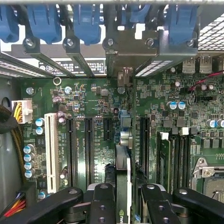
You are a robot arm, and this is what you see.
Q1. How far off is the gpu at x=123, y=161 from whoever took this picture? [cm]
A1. It's roughly 14 centimetres from the lens.

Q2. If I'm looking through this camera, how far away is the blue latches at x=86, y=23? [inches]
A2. Maybe 3 inches.

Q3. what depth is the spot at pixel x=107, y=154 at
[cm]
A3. Somewhere near 21 centimetres.

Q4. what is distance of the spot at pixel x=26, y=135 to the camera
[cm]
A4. I'd estimate 20 centimetres.

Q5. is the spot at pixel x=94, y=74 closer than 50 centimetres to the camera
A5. Yes

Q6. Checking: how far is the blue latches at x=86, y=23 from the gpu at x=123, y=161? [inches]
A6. Straight line: 4 inches.

